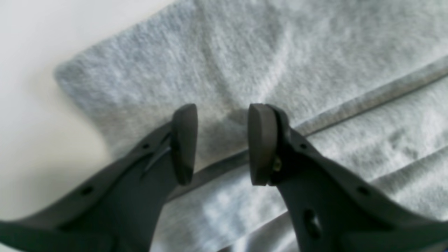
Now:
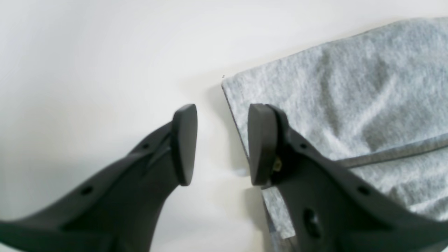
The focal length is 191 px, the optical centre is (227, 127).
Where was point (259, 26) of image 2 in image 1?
out of view
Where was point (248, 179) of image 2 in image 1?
hidden
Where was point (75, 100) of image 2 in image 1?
out of view
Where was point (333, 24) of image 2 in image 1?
out of view
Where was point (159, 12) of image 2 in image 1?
out of view
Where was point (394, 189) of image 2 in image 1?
hidden
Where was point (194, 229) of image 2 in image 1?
out of view
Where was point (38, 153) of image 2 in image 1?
out of view
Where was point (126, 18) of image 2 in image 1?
out of view
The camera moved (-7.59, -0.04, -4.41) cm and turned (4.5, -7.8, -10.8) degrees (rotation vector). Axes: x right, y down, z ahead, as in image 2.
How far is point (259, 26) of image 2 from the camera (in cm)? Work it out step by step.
Match in image 1: out of view, so can't triangulate
Depth ≈ 18.9 cm
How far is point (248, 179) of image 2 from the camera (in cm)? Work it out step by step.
Match in image 1: hidden, so can't triangulate
Depth ≈ 18.5 cm
